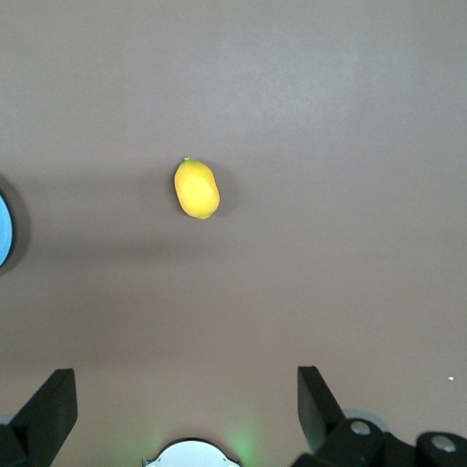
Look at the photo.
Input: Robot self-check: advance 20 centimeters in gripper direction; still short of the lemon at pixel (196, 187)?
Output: Yes
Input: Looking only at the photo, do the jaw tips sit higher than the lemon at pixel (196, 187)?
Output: No
